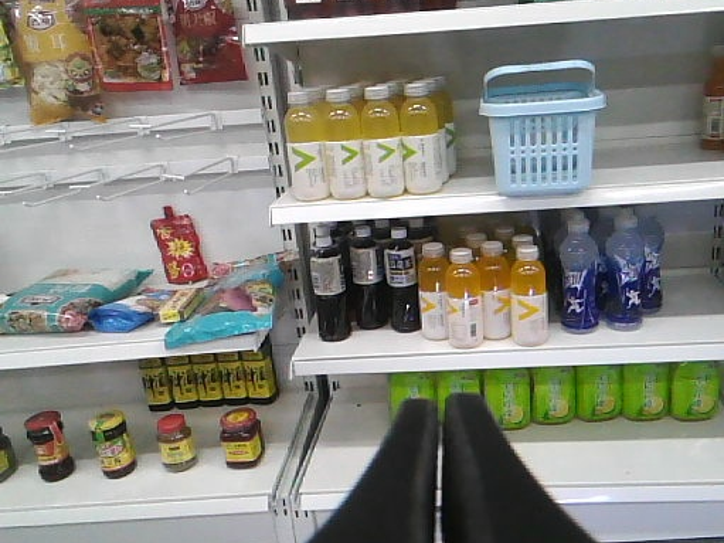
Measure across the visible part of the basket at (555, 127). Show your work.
True size ~ 16.4 cm
Edge pixels: (489, 133), (594, 125)
Apparent size = sqrt((594 - 489)**2 + (133 - 125)**2) = 105 px
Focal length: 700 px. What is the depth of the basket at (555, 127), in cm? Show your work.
Depth = focal length * true size / apparent size = 700 * 16.4 / 105 = 109.3 cm
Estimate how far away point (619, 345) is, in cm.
127.7
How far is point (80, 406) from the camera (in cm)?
172.8
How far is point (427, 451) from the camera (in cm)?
9.4
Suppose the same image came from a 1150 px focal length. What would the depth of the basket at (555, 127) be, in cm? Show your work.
Depth = focal length * true size / apparent size = 1150 * 16.4 / 105 = 179.6 cm
